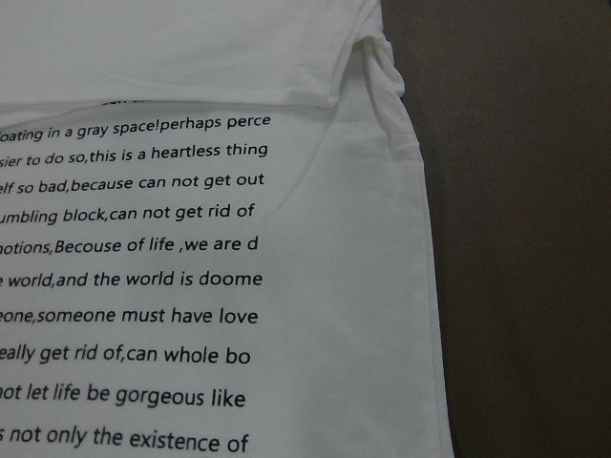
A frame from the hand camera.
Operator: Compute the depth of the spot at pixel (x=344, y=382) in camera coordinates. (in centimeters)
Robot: 23.7 cm
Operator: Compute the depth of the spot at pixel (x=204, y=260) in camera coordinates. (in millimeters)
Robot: 272 mm
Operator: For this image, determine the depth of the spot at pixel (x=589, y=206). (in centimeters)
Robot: 25.7 cm
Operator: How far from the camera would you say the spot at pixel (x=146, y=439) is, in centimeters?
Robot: 23.9 cm
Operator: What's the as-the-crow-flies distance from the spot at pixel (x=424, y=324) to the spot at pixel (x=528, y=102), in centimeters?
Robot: 16.3 cm
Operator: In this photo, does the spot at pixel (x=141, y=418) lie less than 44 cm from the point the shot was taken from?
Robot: yes
